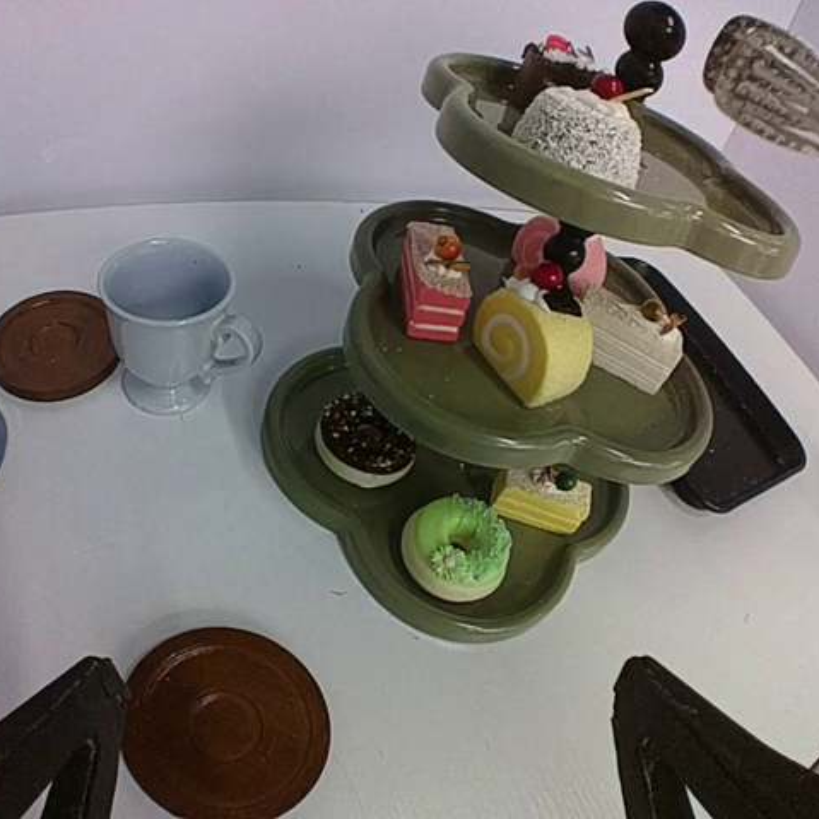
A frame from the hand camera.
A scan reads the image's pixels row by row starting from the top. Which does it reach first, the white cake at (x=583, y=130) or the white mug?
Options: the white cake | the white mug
the white cake
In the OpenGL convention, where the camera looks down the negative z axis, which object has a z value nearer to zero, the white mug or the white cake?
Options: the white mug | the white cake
the white cake
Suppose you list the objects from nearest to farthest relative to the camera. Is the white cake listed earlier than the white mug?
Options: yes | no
yes
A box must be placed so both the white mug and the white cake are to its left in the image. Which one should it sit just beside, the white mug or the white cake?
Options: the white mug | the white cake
the white cake
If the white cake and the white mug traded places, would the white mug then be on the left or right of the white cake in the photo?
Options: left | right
right
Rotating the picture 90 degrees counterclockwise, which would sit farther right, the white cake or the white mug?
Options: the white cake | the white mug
the white mug
